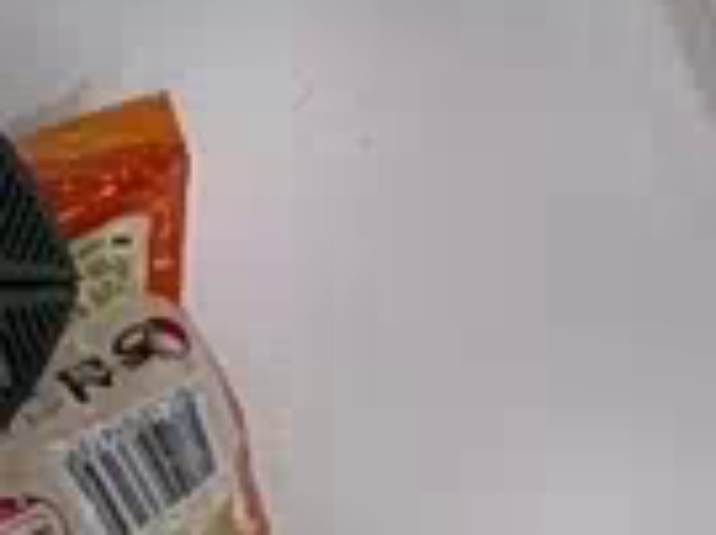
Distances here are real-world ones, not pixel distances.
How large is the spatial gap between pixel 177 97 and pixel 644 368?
28.3 cm

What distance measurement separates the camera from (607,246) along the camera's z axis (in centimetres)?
45.7

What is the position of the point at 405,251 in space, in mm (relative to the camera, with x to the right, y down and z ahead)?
(15, -5, 355)

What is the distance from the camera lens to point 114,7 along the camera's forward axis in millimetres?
266

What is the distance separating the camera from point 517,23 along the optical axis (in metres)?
0.392

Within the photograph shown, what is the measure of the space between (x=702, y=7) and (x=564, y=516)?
222mm

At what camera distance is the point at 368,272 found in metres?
0.342

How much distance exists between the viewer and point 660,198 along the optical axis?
0.491 metres

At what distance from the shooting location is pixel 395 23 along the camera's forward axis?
0.342m

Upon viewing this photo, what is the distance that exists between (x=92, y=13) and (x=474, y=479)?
0.214 metres

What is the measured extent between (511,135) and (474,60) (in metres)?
0.034

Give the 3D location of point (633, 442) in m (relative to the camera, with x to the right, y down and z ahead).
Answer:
(0.119, 0.076, 0.493)

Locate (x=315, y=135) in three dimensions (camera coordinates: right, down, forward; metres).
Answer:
(-0.011, -0.037, 0.320)

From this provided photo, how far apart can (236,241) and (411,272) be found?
7.6 centimetres

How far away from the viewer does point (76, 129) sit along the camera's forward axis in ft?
0.782

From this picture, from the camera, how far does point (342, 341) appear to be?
336 mm

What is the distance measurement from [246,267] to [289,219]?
0.067 feet

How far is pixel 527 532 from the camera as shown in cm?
42.9
